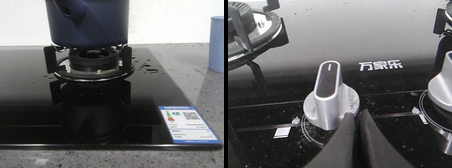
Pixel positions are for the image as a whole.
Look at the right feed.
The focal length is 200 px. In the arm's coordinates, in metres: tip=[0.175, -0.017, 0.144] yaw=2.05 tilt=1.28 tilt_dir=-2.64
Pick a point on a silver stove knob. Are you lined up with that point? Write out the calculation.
Silver stove knob: at (330, 96)
Spot straight below the gripper: (359, 164)
Error right in the image ≈ -0.018 m
Error up in the image ≈ 0.024 m
Image right, in the arm's axes = (cos(yaw), sin(yaw)) = (cos(2.05), sin(2.05)) = (-0.461, 0.887)
Image up, in the arm's axes = (-sin(yaw), cos(yaw)) = (-0.887, -0.461)
Move = error right × image right + error up × image up = -0.018 × (-0.461, 0.887) + 0.024 × (-0.887, -0.461) = (-0.013, -0.027) m
New position = tip + move = (0.175, -0.017) + (-0.013, -0.027) = (0.162, -0.044) m
Distance to move = √((-0.013)² + (-0.027)²) = 0.030 m
Lined up (within 0.02 m)? 0.030 ≥ 0.02, so no
